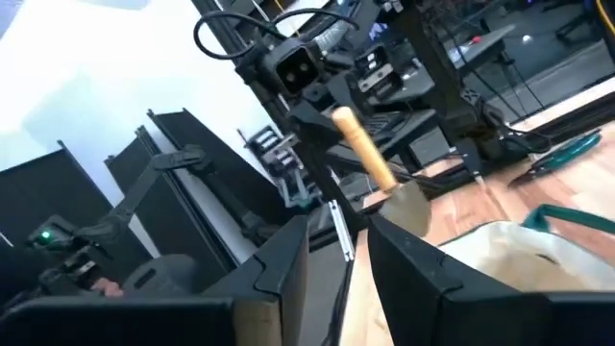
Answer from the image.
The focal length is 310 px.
### Distance of the dark green loop handle located at (534, 222) from the gripper fingertips? Report lengths in centimetres. Just the number.
28.3

### What distance along the pointing axis separates the jaws from the wooden handle located at (359, 140)? Report lengths in centimetres. Just the number.
17.7

### Is the wooden handle located at (359, 140) positioned to the left or right of the gripper in this frame?
right

